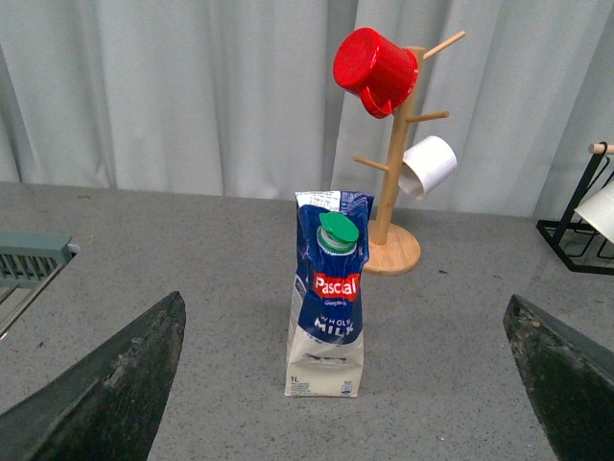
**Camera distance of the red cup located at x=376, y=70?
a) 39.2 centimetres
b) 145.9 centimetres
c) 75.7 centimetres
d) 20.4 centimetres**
a

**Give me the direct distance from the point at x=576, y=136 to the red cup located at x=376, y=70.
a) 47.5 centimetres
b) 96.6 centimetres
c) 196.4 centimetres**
a

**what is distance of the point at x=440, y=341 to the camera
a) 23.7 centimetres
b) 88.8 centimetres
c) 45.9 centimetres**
c

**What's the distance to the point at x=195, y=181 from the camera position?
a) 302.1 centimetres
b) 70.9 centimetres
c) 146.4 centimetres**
b

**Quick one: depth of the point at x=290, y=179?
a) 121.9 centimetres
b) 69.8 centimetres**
b

